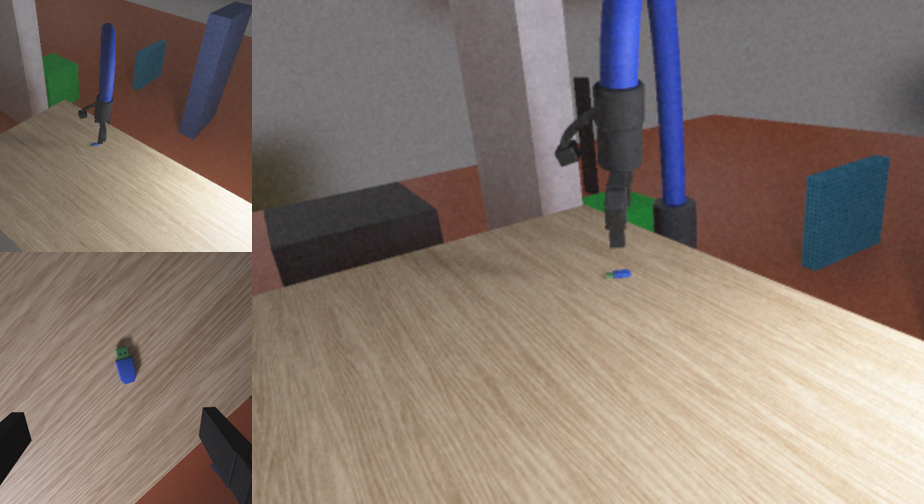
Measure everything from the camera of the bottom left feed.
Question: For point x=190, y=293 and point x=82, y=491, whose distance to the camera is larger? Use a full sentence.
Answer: Out of point x=190, y=293 and point x=82, y=491, the one further from the camera is point x=82, y=491.

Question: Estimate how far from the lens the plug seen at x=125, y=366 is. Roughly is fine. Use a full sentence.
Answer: The plug seen at x=125, y=366 sits 198 mm from the camera.

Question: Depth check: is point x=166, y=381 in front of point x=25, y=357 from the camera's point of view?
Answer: no

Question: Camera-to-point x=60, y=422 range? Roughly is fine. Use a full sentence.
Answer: The depth of point x=60, y=422 is 208 mm.

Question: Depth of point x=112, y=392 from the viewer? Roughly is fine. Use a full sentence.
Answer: The camera is separated from point x=112, y=392 by 211 mm.

